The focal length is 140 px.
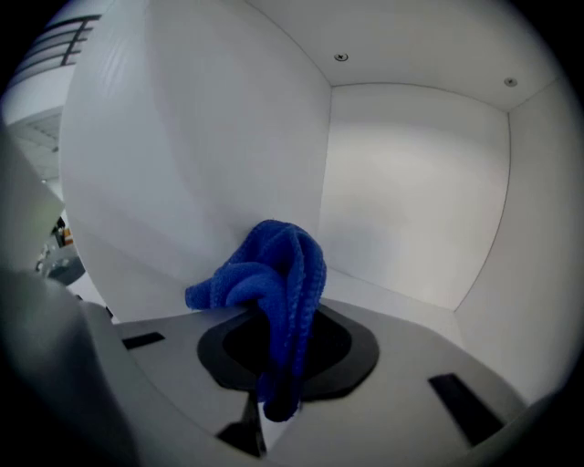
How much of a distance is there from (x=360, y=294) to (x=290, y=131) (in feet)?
0.74

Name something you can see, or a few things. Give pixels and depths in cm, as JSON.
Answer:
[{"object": "shelf board", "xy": [401, 302], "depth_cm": 16.0}, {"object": "bunched cloth", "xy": [276, 275], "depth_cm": 8.5}]

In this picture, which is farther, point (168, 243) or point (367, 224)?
point (367, 224)

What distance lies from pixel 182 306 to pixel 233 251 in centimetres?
6.5

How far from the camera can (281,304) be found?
7.3 centimetres

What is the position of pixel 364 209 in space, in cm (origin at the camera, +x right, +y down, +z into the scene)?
(9.7, -2.7, 17.2)

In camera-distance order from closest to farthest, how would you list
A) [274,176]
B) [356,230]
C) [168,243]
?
[168,243], [274,176], [356,230]

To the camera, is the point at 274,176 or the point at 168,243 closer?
the point at 168,243

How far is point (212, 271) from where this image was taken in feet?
0.29

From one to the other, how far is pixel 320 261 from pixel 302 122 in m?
0.14

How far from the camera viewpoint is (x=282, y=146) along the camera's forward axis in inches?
4.36

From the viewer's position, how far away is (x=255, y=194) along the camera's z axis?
4.12 inches

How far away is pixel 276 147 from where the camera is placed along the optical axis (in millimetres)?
106

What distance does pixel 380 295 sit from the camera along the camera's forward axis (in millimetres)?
176

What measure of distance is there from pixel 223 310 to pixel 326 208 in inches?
7.14

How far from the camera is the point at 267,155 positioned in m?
0.10

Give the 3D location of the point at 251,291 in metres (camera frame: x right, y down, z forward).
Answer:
(-0.025, 0.038, 0.079)

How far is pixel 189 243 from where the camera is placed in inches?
2.80
